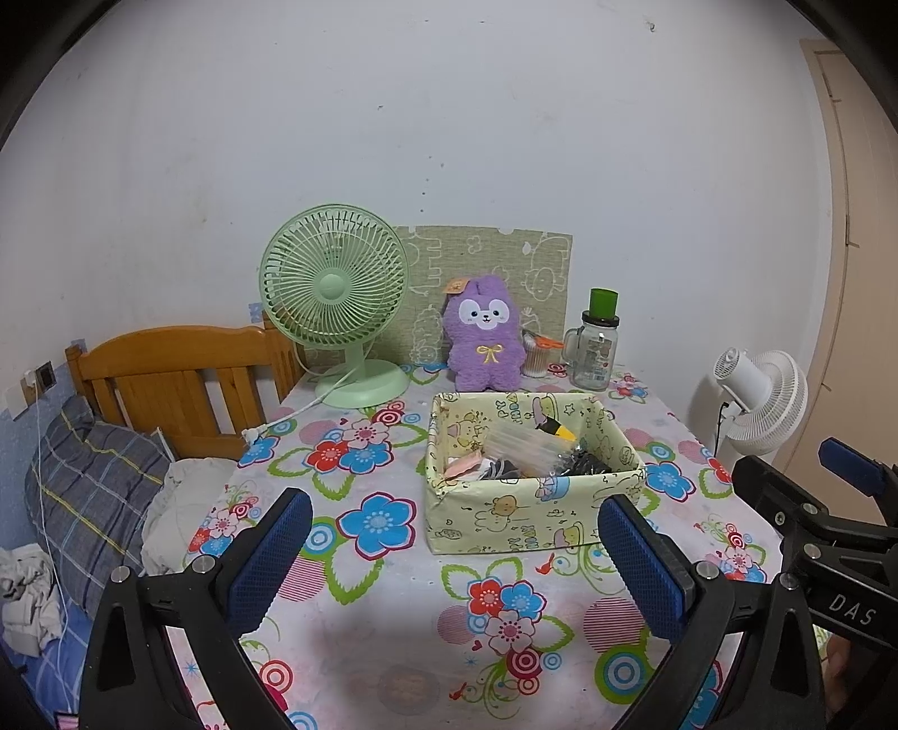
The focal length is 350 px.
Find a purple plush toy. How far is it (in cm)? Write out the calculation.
Pixel: (481, 325)
Edge pixels: (450, 339), (519, 331)
Size in pixels = √((519 − 450)² + (339 − 331)²) = 69 px
Actual size ≈ 12.6 cm
Distance from the camera = focal length × actual size ÷ size in pixels = 350 × 12.6 ÷ 69 = 63.9 cm
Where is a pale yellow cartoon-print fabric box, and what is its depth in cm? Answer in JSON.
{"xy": [491, 515], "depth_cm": 27.1}
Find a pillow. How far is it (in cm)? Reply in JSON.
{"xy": [195, 482], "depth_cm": 47.6}
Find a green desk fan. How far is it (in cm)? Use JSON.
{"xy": [335, 267], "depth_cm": 42.0}
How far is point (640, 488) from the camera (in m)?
0.273
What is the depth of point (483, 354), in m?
0.589
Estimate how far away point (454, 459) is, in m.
0.424
